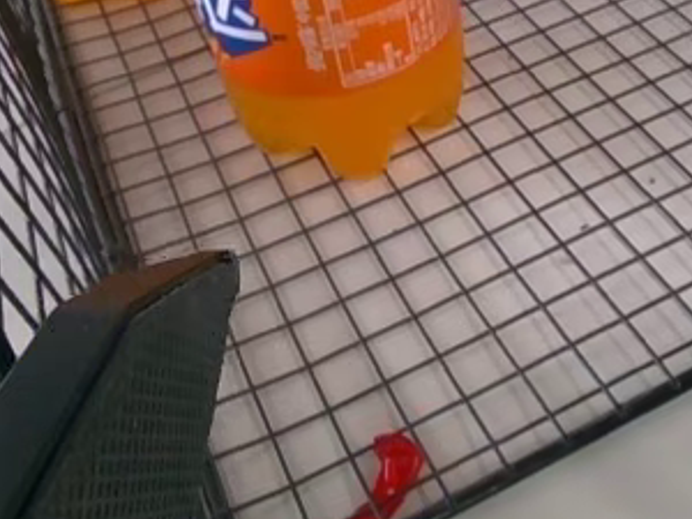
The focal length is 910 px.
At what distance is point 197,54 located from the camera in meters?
0.28

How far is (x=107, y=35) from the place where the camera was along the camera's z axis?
0.961ft

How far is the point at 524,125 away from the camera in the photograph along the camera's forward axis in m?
0.23

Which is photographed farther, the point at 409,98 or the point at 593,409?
the point at 409,98

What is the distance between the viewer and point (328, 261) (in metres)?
0.22

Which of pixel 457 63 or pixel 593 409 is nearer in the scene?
pixel 593 409

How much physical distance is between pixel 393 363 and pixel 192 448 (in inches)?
4.15

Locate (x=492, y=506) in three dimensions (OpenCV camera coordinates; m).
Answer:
(0.027, 0.046, 0.171)

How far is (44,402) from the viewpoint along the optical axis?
0.07 metres

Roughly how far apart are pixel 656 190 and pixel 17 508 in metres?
0.18

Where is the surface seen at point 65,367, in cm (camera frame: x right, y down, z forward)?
(-2.2, 0.8, 7.6)

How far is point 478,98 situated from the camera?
0.804ft

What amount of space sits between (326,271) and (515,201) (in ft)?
0.16

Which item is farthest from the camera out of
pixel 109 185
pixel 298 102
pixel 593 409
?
pixel 109 185

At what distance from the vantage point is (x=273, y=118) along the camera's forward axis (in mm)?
219

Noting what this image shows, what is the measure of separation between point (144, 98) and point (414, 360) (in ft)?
0.41

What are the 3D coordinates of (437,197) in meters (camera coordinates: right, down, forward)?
(0.023, -0.015, 0.225)

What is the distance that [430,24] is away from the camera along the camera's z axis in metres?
0.20

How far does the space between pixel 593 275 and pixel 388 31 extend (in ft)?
0.23

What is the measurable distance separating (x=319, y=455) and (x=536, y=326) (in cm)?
5.2

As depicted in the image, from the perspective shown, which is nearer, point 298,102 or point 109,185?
point 298,102

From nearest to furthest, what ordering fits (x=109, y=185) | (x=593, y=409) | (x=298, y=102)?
(x=593, y=409) → (x=298, y=102) → (x=109, y=185)

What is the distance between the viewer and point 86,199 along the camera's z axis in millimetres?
244
